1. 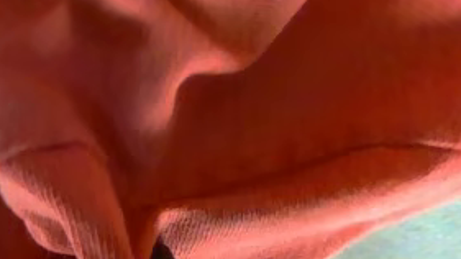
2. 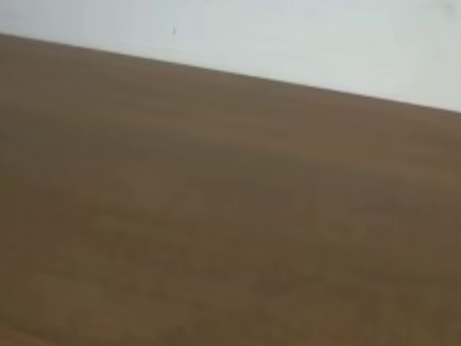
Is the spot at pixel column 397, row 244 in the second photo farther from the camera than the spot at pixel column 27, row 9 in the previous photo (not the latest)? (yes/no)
yes
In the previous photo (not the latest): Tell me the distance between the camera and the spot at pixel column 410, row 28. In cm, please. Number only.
16.4
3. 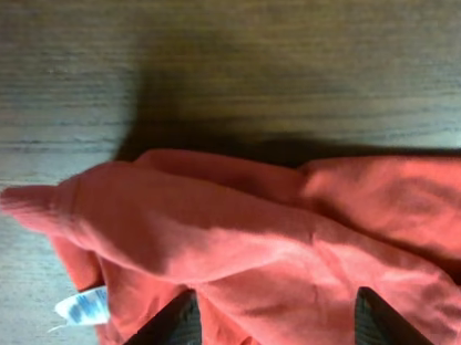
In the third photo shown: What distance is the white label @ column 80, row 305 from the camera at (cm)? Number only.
18.8
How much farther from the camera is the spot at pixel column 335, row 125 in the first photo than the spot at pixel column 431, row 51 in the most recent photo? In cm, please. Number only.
6.2
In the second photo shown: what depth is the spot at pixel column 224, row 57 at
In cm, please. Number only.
67.7
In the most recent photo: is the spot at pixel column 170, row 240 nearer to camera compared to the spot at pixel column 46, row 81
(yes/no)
yes
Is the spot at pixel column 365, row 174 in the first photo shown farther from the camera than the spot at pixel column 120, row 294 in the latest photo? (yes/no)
yes
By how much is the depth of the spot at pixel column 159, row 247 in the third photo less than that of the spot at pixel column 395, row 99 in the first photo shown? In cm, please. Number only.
5.3
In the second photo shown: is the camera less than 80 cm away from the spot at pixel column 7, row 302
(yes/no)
yes
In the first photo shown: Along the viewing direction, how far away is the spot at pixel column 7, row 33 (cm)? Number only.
12.7
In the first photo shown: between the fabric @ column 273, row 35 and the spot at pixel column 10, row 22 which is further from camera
fabric @ column 273, row 35
